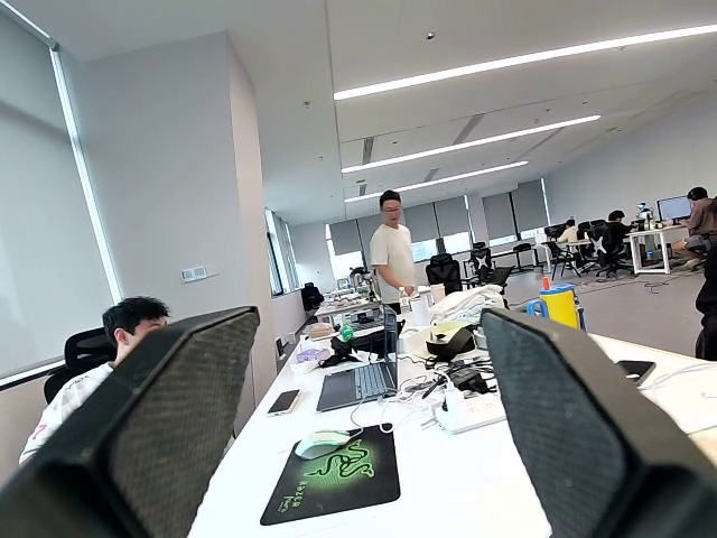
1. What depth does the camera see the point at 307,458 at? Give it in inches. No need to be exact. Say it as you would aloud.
Twenty-nine inches.
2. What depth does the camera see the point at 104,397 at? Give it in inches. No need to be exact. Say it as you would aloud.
Two inches.
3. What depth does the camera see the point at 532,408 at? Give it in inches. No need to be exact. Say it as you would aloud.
Three inches.
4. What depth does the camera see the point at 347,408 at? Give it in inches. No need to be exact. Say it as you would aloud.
Thirty-eight inches.
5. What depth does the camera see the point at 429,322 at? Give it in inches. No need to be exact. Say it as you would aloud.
Sixty-eight inches.
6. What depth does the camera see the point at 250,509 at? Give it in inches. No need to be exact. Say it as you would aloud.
Twenty-four inches.
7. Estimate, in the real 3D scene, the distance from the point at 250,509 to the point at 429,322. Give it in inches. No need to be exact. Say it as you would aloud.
Forty-nine inches.
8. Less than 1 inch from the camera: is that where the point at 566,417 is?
No.
